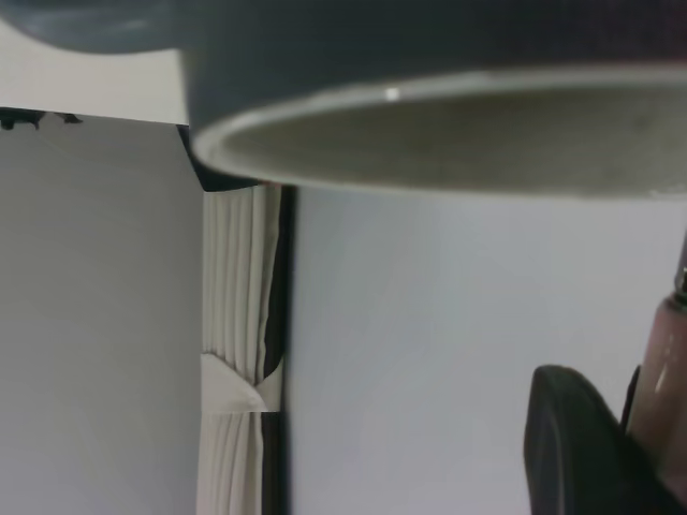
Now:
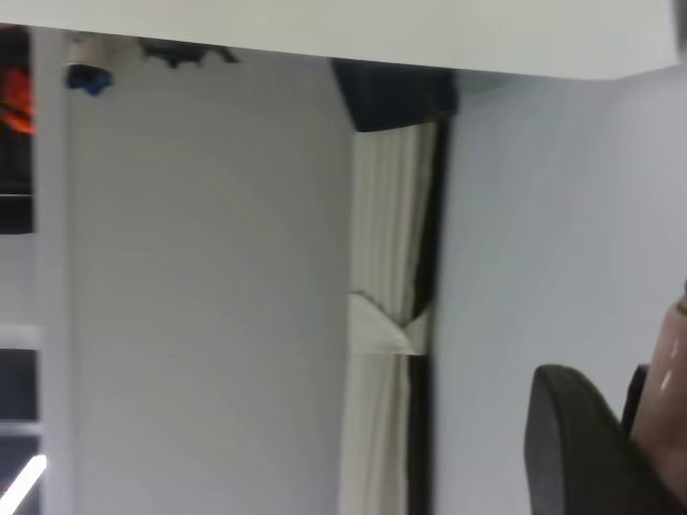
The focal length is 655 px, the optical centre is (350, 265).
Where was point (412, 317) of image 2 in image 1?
[265, 374]
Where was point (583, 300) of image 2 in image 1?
[411, 349]
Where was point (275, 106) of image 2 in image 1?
[119, 165]
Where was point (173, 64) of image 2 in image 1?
[8, 125]
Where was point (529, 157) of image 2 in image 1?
[362, 216]
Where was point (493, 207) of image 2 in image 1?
[334, 263]
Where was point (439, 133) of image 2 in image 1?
[286, 193]
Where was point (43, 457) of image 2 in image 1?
out of view
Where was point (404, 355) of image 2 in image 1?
[258, 413]
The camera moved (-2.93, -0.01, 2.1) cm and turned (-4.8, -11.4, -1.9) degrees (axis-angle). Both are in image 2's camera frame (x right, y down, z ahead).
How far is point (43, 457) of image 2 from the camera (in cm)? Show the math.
In image 1: out of view, so can't triangulate
Depth ≈ 120.8 cm
